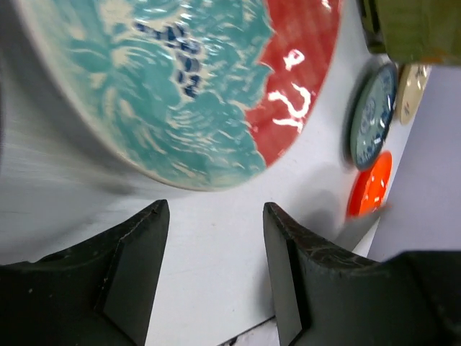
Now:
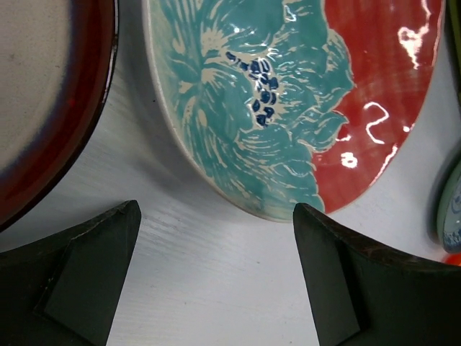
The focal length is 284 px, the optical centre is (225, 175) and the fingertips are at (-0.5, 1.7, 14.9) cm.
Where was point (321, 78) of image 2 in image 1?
[241, 31]
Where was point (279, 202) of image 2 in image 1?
[224, 169]
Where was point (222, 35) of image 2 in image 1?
[123, 2]
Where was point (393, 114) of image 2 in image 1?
[312, 54]
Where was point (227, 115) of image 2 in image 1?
[152, 96]
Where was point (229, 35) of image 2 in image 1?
[132, 1]
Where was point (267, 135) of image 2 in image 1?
[198, 105]
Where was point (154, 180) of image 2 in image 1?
[100, 189]
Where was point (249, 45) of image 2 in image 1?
[160, 10]
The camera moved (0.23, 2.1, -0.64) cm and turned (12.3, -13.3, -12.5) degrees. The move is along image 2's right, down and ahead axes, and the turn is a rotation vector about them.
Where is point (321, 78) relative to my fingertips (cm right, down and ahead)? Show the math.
Match in image 1: (241, 31)
Lens distortion: small
Corrected for the turn = (241, 31) rotated by (-12.3, 13.3, 12.5) degrees = (329, 109)
Shift in y = 109 - 78 = 31 px
Pixels from centre = 109 - 175 = -66 px
Depth = (focal length * move down - pixels from centre * move ahead) / shift = (284 * 2.1 - (-66) * (-0.64)) / 31 = (596.4 - 42.24) / 31 = 554.16 / 31 = 17.9 cm
Right of the camera = (x - centre x) * depth / focal length = (321 - 225) * 17.9 / 284 = 6.1 cm
Down from the camera = (y - centre y) * depth / focal length = (78 - 175) * 17.9 / 284 = -6.1 cm
From the fingertips = (right, down, depth) - fingertips = (6.1, -6.1, 17.9) - (-0.5, 1.7, 14.9) = (6.6, -7.8, 3.0) cm
Is that point where the fingertips would close? no
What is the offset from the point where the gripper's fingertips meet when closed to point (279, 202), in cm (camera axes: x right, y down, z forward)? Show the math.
Match in image 1: (224, 169)
Lens distortion: small
Corrected for the turn = (224, 169) rotated by (-12.3, 13.3, 12.5) degrees = (286, 239)
Shift in y = 239 - 202 = 37 px
Pixels from centre = 239 - 175 = 64 px
Depth = (focal length * move down - pixels from centre * move ahead) / shift = (284 * 2.1 - 64 * (-0.64)) / 37 = (596.4 - (-40.96)) / 37 = 637.36 / 37 = 17.2 cm
Right of the camera = (x - centre x) * depth / focal length = (279 - 225) * 17.2 / 284 = 3.3 cm
Down from the camera = (y - centre y) * depth / focal length = (202 - 175) * 17.2 / 284 = 1.6 cm
From the fingertips = (right, down, depth) - fingertips = (3.3, 1.6, 17.2) - (-0.5, 1.7, 14.9) = (3.8, -0.1, 2.3) cm
Is that point where the fingertips would close? no
